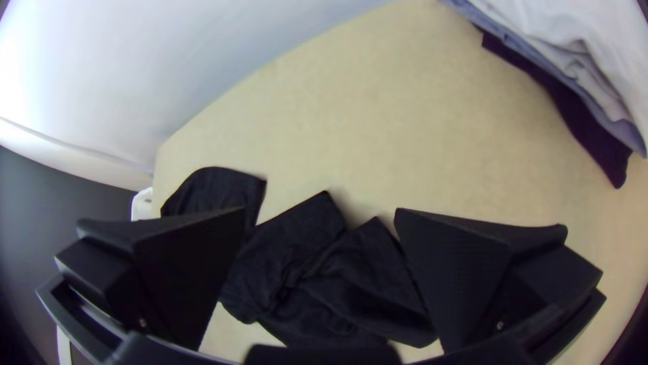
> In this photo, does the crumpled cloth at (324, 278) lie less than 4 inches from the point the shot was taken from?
no
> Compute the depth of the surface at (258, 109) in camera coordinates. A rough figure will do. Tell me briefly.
Depth: 15 inches.
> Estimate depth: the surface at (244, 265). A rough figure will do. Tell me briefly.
The surface at (244, 265) sits about 12 inches away.
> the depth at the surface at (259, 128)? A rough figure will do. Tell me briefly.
14 inches.
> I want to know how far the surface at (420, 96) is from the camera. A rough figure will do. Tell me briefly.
The surface at (420, 96) sits about 9 inches away.
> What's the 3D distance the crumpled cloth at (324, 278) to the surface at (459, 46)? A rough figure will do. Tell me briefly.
They're about 12 inches apart.
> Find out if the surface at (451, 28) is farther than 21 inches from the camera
no
